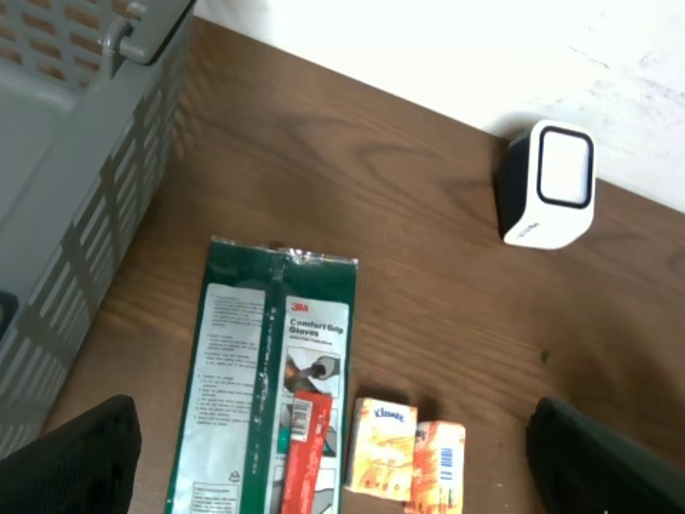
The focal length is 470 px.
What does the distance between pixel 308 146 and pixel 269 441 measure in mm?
298

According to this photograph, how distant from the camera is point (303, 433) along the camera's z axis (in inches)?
14.87

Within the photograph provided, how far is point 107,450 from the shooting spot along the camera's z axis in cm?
8.3

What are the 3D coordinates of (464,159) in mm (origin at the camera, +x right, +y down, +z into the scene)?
(147, -118, 563)

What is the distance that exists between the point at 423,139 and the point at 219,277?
0.296 meters

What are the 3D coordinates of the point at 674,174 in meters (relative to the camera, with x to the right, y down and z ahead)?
(0.427, -0.105, 0.602)

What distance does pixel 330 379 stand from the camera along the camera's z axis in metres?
0.407

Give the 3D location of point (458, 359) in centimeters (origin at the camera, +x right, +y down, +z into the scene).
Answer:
(11.6, 10.2, 46.5)

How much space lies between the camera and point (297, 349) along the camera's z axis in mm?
406

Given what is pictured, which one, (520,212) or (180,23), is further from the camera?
(520,212)

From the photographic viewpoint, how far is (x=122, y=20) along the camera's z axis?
0.761 feet

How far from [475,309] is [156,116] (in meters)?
0.358

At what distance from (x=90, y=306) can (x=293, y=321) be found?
0.546ft

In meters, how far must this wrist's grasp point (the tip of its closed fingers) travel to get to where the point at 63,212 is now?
0.171

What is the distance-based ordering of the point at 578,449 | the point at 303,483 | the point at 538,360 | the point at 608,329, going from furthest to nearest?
the point at 608,329
the point at 538,360
the point at 303,483
the point at 578,449

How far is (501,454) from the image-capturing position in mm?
443

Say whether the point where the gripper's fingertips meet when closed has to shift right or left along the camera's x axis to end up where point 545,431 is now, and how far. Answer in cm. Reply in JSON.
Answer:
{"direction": "right", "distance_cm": 4.2}

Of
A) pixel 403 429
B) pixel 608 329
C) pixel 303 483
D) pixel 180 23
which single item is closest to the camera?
pixel 180 23

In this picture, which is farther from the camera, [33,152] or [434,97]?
[434,97]

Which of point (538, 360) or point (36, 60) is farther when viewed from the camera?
point (538, 360)

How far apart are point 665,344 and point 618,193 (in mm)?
204

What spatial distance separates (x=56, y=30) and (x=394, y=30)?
0.317 meters

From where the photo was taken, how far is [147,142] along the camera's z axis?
29.1 cm

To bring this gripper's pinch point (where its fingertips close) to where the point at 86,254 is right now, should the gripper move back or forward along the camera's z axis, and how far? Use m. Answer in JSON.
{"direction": "forward", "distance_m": 0.154}

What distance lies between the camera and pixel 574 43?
0.466 metres

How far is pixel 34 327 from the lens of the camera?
0.213 metres

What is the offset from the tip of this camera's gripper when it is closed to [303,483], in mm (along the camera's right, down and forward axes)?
(-28, 145, 268)
